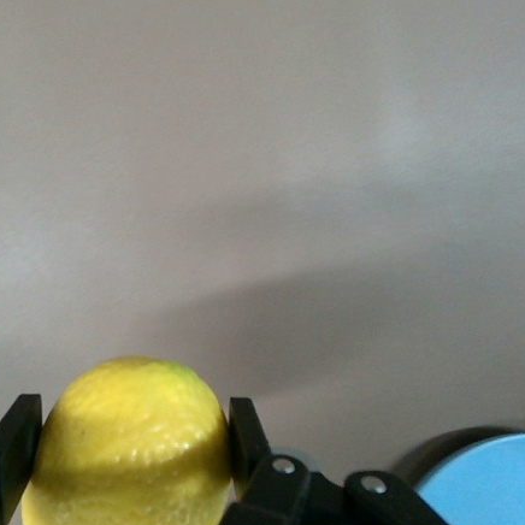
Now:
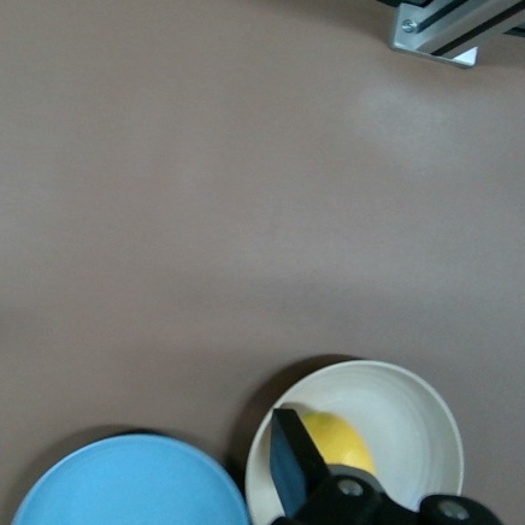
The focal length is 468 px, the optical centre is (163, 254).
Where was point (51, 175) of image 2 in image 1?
[315, 175]
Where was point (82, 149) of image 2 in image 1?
[338, 134]
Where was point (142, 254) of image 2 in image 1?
[444, 224]
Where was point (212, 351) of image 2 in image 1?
out of view
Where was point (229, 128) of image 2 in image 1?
[491, 43]
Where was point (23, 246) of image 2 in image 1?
[314, 262]
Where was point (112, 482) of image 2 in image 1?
[504, 484]
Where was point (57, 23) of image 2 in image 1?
[260, 6]
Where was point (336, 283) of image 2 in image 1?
out of view
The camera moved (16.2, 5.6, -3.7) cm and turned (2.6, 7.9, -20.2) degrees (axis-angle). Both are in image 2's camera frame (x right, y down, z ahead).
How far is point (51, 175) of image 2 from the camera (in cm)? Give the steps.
In image 1: (315, 175)
Lens distortion: small
With the camera's turn undone = (315, 175) rotated by (-2.6, -7.9, 20.2) degrees = (260, 243)
Parallax in x = 260 - 51 = 209 px
Pixels from centre = 260 - 163 = 97 px
Depth = (focal length × move right - pixels from centre × move ahead) / parallax = (468 × 16.2 - 97 × (-3.7)) / 209 = (7581.6 - (-358.9)) / 209 = 7940.5 / 209 = 38.0 cm
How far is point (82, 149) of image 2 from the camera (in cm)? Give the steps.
In image 1: (338, 134)
Lens distortion: small
With the camera's turn undone = (338, 134) rotated by (-2.6, -7.9, 20.2) degrees = (293, 214)
Parallax in x = 293 - 82 = 211 px
Pixels from centre = 293 - 163 = 130 px
Depth = (focal length × move right - pixels from centre × move ahead) / parallax = (468 × 16.2 - 130 × (-3.7)) / 211 = (7581.6 - (-481)) / 211 = 8062.6 / 211 = 38.2 cm
